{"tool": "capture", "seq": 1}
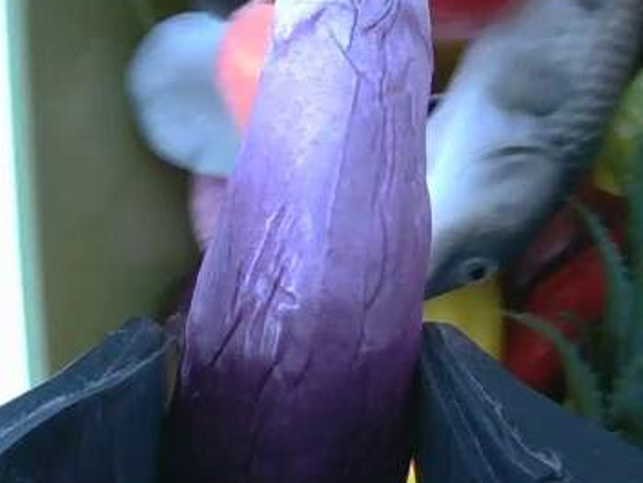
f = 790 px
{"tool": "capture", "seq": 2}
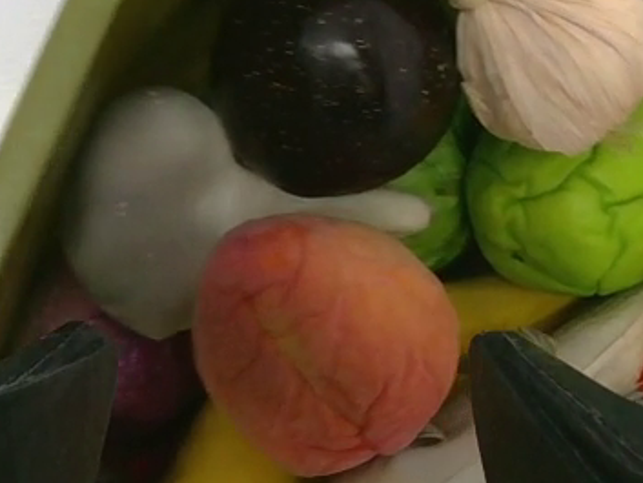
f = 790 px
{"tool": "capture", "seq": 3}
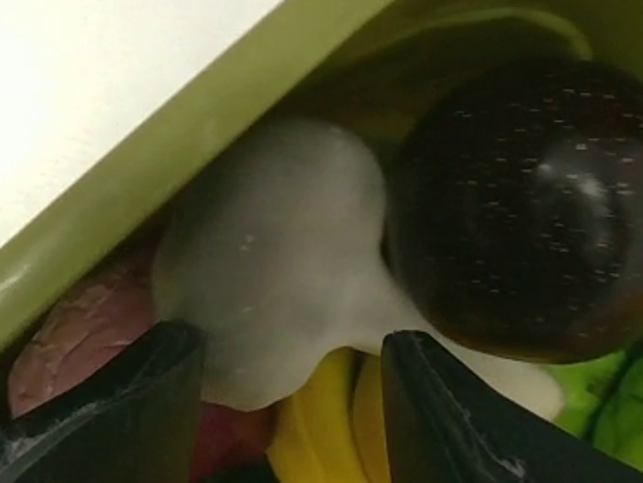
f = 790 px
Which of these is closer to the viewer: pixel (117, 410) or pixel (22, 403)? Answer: pixel (117, 410)
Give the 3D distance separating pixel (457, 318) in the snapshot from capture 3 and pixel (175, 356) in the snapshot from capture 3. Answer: 63 mm
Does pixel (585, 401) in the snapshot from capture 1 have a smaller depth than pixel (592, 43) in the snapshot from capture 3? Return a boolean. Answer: false
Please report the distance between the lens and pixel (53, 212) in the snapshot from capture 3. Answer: 94 mm
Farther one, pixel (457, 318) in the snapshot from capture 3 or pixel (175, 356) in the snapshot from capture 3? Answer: pixel (457, 318) in the snapshot from capture 3
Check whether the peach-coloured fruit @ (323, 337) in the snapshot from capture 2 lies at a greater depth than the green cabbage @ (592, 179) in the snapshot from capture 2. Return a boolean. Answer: false
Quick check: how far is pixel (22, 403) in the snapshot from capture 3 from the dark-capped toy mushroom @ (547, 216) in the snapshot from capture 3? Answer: 120 mm
